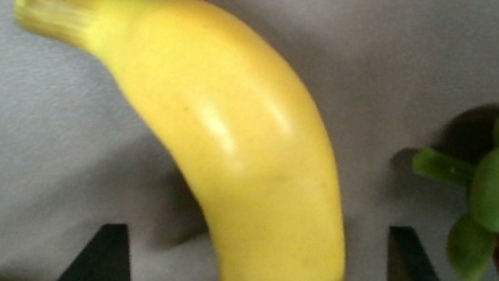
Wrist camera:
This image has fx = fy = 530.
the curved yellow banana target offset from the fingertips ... Left by 0.3 cm / up by 5.2 cm / back by 3.3 cm
